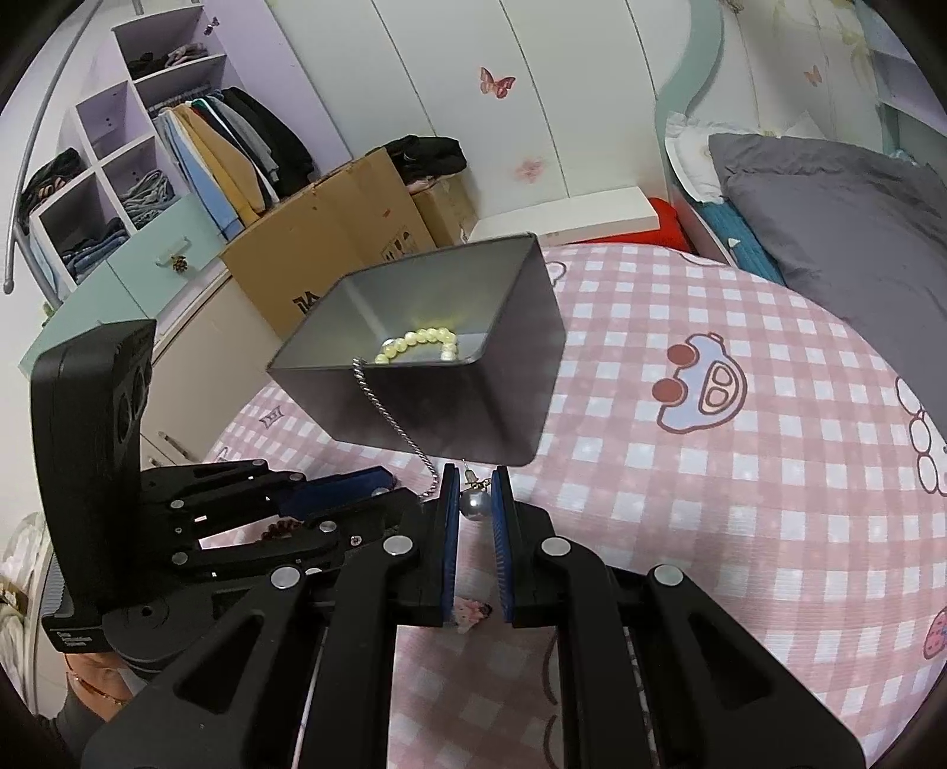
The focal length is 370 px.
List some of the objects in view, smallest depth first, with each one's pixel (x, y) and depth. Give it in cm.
- small pink object: [467, 613]; 12.1 cm
- dark gray box: [489, 405]; 13.5 cm
- brown cardboard box: [362, 215]; 72.6 cm
- white pillow: [686, 141]; 81.3 cm
- hanging yellow garment: [235, 175]; 81.8 cm
- black cloth: [415, 158]; 91.6 cm
- white flat box: [627, 210]; 95.0 cm
- black cloth: [295, 165]; 103.9 cm
- brown cardboard box: [445, 208]; 105.3 cm

